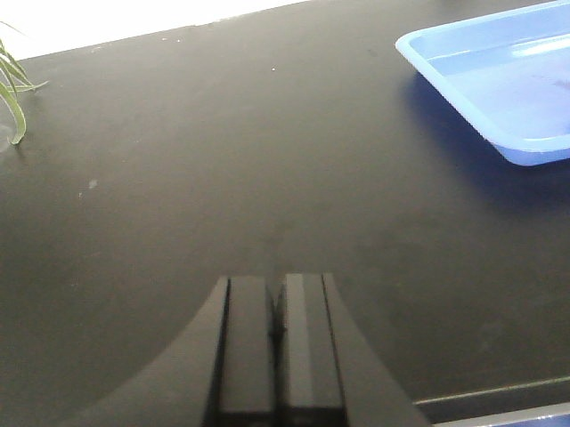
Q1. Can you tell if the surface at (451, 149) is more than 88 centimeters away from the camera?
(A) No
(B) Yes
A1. (A) No

